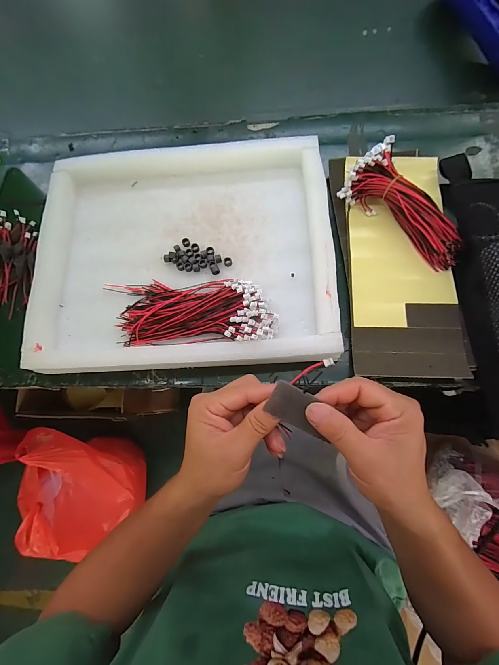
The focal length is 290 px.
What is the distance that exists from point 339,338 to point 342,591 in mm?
240

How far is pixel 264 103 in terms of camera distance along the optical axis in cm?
66.7

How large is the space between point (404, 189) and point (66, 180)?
42.9cm

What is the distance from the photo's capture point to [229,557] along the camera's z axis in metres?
0.306

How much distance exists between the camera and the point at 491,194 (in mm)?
318

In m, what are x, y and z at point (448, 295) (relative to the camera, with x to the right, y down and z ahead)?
(0.237, -0.044, 0.343)

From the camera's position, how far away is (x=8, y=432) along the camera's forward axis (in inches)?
37.42

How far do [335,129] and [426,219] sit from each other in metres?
0.201

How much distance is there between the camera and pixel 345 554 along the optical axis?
0.999 feet

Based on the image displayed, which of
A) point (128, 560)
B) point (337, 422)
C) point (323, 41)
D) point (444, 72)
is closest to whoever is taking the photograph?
point (337, 422)

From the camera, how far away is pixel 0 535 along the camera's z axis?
3.280ft

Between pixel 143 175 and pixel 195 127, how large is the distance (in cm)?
12.4

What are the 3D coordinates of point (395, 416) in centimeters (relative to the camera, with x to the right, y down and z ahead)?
(10.6, 6.1, 20.8)

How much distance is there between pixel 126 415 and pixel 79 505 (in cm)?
30.0

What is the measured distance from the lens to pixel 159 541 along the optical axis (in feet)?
0.822

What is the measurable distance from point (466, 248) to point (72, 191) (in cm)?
50.1

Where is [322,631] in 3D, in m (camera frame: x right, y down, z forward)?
(0.060, 0.246, 0.233)

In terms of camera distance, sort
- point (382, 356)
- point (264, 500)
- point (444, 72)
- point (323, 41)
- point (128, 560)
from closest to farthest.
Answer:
point (128, 560) < point (382, 356) < point (264, 500) < point (444, 72) < point (323, 41)

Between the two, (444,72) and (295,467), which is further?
(444,72)

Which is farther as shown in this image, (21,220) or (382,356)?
(21,220)

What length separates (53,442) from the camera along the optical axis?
33.99 inches

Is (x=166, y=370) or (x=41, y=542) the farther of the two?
(x=41, y=542)

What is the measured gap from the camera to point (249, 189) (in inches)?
15.58
